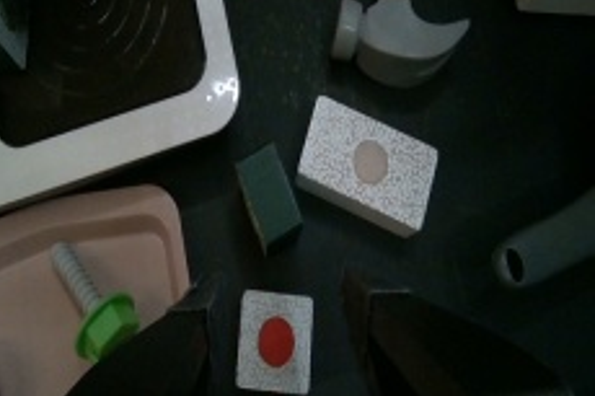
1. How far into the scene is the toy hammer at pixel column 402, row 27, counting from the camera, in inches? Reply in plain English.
The estimated depth of the toy hammer at pixel column 402, row 27 from the camera is 8.3 in.
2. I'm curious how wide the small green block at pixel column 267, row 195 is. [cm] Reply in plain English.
The width of the small green block at pixel column 267, row 195 is 2.1 cm.
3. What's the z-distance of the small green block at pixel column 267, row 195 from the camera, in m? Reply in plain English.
The small green block at pixel column 267, row 195 lies at roughly 0.191 m from the camera.
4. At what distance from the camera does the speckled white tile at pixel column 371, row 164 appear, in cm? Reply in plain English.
From the viewpoint of this photo, the speckled white tile at pixel column 371, row 164 is 20.4 cm away.
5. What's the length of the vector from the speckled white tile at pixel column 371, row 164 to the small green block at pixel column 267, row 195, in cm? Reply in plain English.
The speckled white tile at pixel column 371, row 164 and the small green block at pixel column 267, row 195 are 5.5 cm apart.
